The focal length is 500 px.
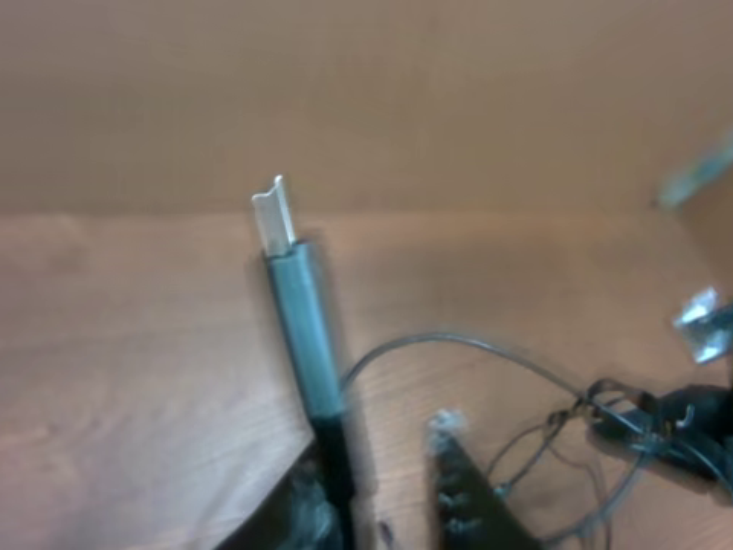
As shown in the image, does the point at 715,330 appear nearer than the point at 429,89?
Yes

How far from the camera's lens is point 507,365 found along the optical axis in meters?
0.70

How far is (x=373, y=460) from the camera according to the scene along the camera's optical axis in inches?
22.49

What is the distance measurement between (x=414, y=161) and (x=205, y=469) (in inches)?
18.79

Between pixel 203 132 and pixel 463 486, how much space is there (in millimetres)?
562

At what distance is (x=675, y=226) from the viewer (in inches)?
40.25

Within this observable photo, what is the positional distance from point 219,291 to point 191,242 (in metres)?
0.08

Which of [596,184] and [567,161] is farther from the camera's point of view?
[596,184]

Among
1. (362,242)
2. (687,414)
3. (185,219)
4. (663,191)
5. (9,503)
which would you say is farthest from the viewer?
(663,191)

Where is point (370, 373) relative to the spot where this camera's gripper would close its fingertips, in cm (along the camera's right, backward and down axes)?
(0.1, -53.0, 9.0)

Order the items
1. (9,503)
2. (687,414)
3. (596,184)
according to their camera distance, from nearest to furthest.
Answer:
(687,414) < (9,503) < (596,184)

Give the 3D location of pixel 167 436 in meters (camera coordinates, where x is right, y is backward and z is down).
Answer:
(-0.204, -0.517, 0.165)

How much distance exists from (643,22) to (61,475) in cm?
80.8

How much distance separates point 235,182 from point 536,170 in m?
0.49

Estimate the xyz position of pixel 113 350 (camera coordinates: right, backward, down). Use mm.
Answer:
(-271, -543, 81)

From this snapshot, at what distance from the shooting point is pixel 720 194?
95.9 centimetres

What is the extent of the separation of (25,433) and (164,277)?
0.21 metres

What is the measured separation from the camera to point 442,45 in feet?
1.78

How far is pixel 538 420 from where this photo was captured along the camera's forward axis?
26.34 inches

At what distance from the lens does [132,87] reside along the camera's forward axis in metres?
0.49

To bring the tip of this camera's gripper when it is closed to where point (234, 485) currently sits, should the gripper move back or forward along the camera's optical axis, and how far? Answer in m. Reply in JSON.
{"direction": "forward", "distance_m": 0.419}

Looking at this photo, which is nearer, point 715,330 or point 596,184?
point 715,330

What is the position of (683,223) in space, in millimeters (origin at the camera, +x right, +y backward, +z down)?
(686, -1033, -111)

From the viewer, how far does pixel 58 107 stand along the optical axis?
0.49 metres

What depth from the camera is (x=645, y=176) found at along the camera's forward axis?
96.6cm

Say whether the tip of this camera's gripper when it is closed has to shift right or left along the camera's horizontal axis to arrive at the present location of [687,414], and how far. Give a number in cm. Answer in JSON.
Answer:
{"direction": "right", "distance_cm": 21.8}

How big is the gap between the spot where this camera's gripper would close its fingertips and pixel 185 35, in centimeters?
47.4
